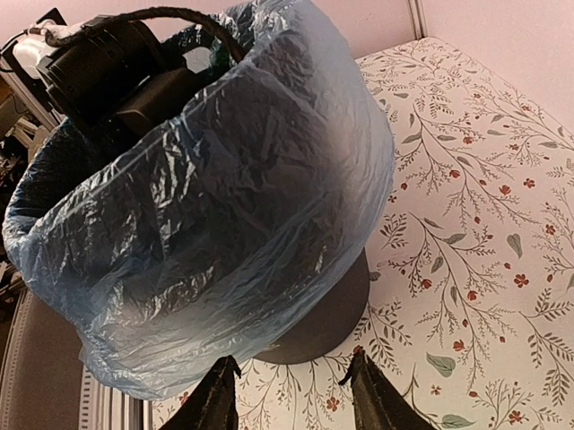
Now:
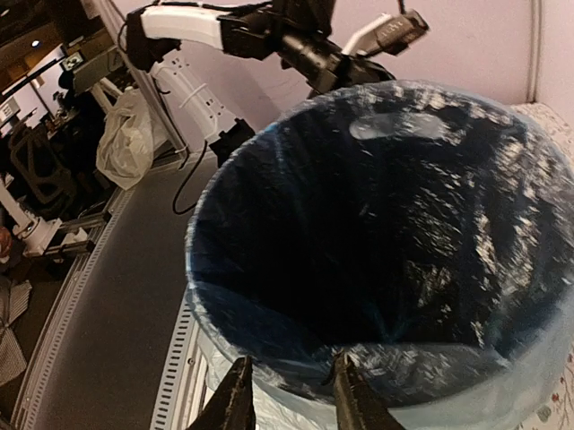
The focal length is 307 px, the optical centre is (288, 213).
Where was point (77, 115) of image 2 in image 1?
[18, 160]
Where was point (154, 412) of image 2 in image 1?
[80, 412]
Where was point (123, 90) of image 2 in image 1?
[38, 126]
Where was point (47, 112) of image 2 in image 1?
out of view
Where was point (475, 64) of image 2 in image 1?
[346, 15]
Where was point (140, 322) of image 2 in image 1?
[65, 334]
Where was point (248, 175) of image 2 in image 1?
moved
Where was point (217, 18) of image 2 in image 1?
[52, 47]
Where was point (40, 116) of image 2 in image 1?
out of view
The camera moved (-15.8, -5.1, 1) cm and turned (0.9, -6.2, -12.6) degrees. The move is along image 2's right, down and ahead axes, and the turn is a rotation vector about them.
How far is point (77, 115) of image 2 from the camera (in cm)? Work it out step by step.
Same point in image 1: (18, 160)
Lens distortion: too large to triangulate
Estimated depth: about 284.9 cm
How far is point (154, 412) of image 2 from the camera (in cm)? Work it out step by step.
Same point in image 1: (80, 412)
Lens distortion: too large to triangulate
Estimated depth: about 36.6 cm
